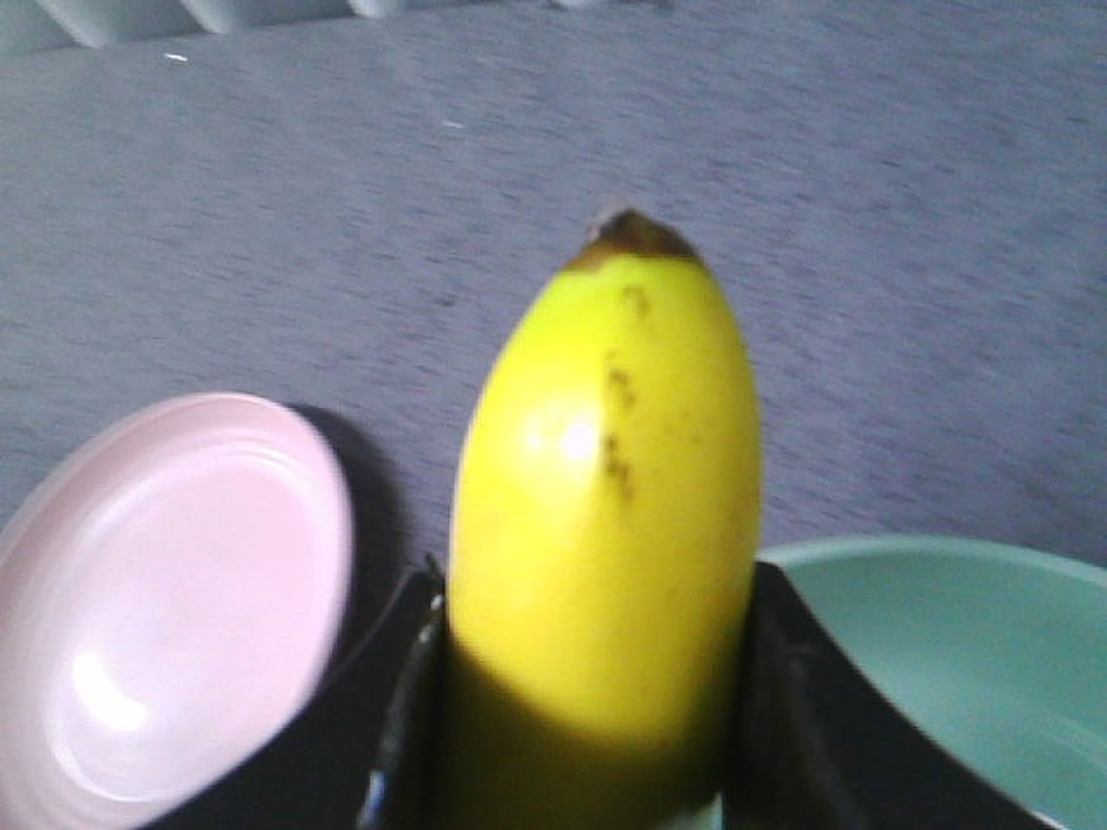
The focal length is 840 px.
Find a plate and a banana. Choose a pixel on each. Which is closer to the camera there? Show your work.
Plate: pixel (175, 569), depth ≈ 37.1 cm
Banana: pixel (609, 485), depth ≈ 8.1 cm
Depths: 8.1 < 37.1
Closer to the camera: banana
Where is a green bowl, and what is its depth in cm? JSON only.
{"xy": [981, 635], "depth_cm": 19.1}
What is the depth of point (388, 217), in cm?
43.6
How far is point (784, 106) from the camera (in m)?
0.373
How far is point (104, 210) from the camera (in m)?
0.537
